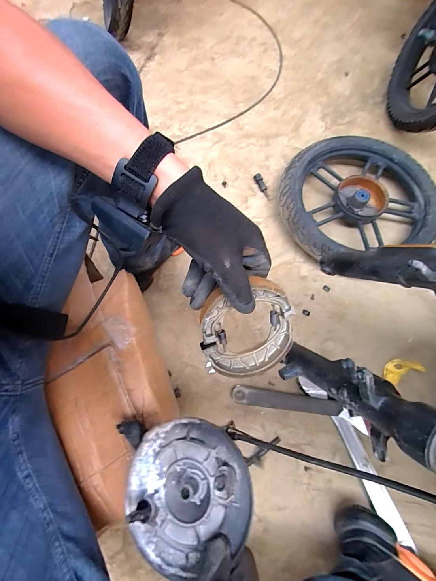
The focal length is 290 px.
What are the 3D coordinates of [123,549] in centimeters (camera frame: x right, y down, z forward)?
(-16.5, 44.4, 54.0)

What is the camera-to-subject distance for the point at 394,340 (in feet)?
2.190

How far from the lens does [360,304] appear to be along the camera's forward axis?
683 mm

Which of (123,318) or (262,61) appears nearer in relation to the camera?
(123,318)

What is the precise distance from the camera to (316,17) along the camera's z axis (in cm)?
97.5

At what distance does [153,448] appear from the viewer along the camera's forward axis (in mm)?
325

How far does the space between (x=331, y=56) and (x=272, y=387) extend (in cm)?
109.4

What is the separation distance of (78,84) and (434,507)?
2.702 ft

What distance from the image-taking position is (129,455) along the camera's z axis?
385 mm

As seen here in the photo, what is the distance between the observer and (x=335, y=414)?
58.5cm

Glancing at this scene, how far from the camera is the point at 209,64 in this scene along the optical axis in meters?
0.878

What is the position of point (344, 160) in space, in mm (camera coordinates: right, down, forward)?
(346, -365, 771)

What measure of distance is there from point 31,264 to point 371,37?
130.0cm

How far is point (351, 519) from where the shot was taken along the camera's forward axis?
20.40 inches

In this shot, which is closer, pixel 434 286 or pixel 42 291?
pixel 434 286

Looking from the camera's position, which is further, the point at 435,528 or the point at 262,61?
the point at 262,61

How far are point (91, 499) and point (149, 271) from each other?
0.384m

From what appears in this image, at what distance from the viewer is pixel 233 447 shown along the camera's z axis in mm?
311

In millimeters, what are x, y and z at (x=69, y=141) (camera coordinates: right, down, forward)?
(-118, -119, 213)

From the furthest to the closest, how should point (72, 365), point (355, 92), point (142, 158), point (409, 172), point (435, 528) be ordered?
point (355, 92) > point (409, 172) > point (435, 528) > point (72, 365) > point (142, 158)

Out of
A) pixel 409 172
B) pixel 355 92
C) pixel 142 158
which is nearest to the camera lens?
pixel 142 158

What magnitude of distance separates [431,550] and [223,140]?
3.330 feet

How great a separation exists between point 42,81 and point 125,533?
0.687 metres
